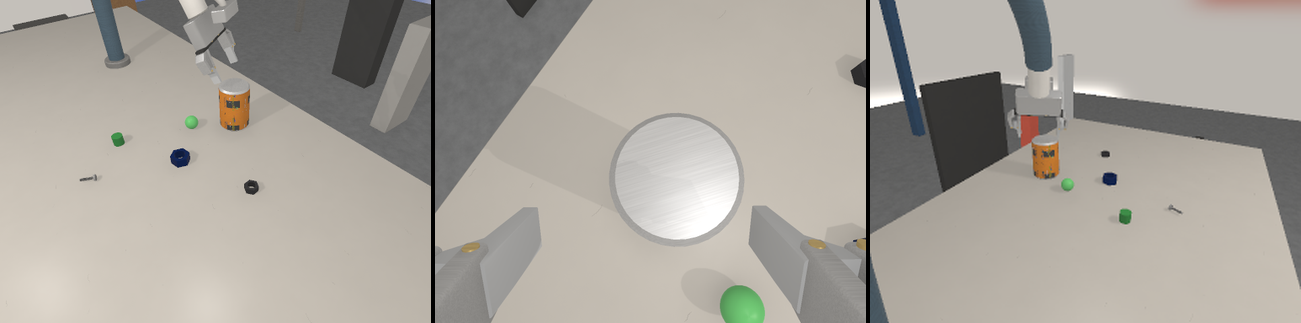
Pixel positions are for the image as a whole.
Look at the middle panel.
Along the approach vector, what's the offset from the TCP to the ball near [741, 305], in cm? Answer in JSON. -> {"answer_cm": 5.9}
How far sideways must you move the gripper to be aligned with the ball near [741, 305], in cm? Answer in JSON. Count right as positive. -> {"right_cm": 7.2}
